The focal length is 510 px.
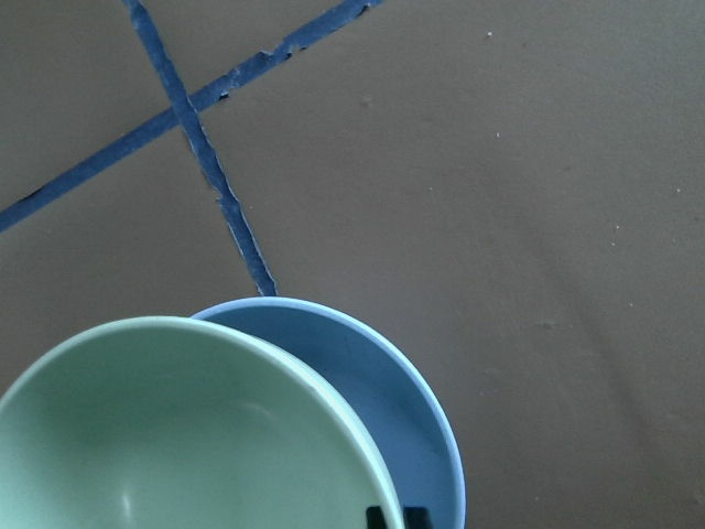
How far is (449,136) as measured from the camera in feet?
0.737

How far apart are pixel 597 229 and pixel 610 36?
80 millimetres

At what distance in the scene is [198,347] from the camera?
174 millimetres

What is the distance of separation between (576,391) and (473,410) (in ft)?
0.145

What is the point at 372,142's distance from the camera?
0.231 m

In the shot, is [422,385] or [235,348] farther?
[422,385]

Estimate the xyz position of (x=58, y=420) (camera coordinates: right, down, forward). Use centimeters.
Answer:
(-10.3, 5.5, 17.7)

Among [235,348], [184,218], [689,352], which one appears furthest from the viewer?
[184,218]

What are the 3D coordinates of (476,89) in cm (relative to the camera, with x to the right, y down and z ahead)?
(5.3, -7.5, 22.2)

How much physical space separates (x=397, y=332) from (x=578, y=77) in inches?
5.26

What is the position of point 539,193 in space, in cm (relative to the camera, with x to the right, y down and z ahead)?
(7.9, -3.0, 21.8)

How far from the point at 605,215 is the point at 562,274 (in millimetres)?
30

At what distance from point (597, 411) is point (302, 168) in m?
0.168

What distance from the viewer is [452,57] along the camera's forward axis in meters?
0.223

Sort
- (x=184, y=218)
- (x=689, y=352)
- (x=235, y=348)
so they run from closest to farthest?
(x=235, y=348)
(x=689, y=352)
(x=184, y=218)

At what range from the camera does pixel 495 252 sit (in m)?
0.222

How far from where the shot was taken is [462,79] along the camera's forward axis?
223 mm

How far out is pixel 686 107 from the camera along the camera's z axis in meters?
0.206

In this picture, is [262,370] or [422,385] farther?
[422,385]

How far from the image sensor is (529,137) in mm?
218

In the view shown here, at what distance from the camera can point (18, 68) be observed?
266 mm

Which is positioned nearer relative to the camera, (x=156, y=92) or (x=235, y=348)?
(x=235, y=348)

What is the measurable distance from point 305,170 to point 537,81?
0.108 metres
